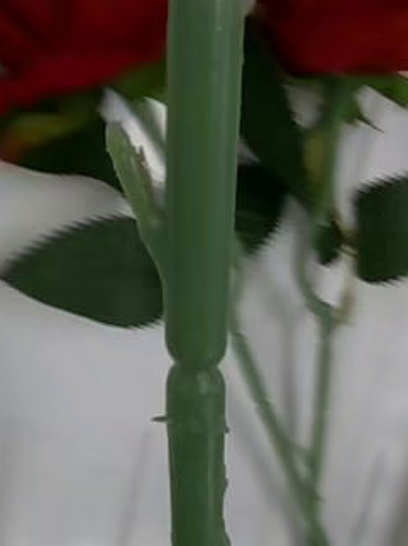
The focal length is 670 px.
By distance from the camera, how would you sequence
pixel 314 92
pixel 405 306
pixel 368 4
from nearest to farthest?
pixel 368 4 < pixel 314 92 < pixel 405 306

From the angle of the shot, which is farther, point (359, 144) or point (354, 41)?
point (359, 144)

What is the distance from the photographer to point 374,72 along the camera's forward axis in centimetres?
19.1

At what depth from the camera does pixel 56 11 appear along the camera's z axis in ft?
0.505

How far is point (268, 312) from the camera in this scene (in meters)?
0.257

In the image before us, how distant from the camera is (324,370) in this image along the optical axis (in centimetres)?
26.6

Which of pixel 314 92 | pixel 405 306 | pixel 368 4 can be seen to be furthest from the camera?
pixel 405 306

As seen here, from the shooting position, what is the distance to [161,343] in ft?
0.812

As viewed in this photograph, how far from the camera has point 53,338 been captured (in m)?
0.235

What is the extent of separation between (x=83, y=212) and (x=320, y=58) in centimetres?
9.3

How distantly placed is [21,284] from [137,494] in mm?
110

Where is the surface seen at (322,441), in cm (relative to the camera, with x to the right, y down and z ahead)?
(4.9, 7.0, 27.4)

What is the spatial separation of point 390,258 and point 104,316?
3.60 inches

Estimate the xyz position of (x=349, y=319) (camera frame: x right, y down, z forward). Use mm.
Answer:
(58, 19, 267)

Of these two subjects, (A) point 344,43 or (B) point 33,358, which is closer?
(A) point 344,43

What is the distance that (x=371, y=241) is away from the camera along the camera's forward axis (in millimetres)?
213

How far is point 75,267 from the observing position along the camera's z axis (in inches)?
7.62

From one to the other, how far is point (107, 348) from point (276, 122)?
99 millimetres

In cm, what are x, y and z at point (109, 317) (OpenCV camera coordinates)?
(-2.8, 1.4, 19.7)

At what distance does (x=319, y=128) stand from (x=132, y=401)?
0.118 metres

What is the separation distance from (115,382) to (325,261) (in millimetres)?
88

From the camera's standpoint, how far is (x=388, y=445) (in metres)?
0.284

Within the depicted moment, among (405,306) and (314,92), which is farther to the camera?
(405,306)
